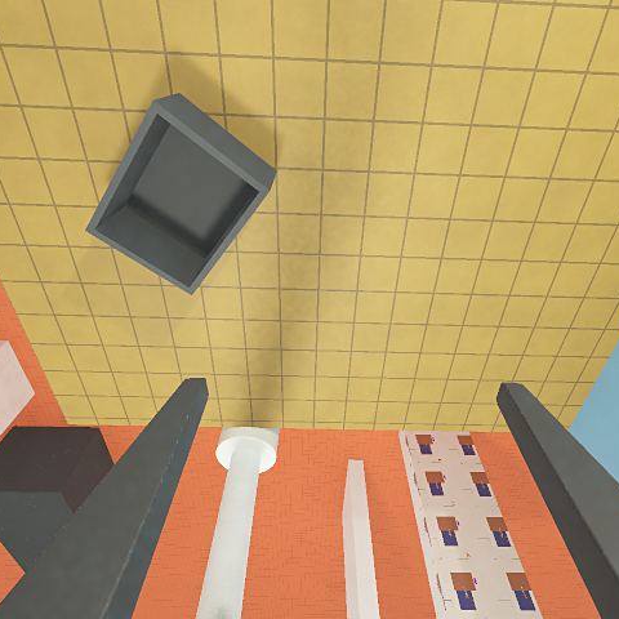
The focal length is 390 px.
**Question:** How far must I push the gripper forward so the fingertips line up with the bin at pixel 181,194?
[A] 6.3in [B] 11.6in
**Answer:** [B] 11.6in

**Question:** I'm trying to aim at the spot at pixel 94,117 — tell me the sideways and up/down shift.
[A] left: 8.6in, down: 2.0in [B] left: 8.6in, up: 2.0in [C] right: 8.6in, down: 2.0in [D] right: 8.6in, up: 2.0in
**Answer:** [B] left: 8.6in, up: 2.0in

**Question:** Measure the sideways offset of the bin from the jaws.
[A] right: 6.0in [B] left: 6.0in
**Answer:** [B] left: 6.0in

**Question:** How far must the fingertips go to be at the spot at pixel 9,49?
[A] 4.1in [B] 6.5in [C] 10.3in [D] 16.2in
**Answer:** [D] 16.2in

**Question:** how much further does the gripper need to advance to be level with the spot at pixel 94,117
[A] 24.1in [B] 11.6in
**Answer:** [B] 11.6in

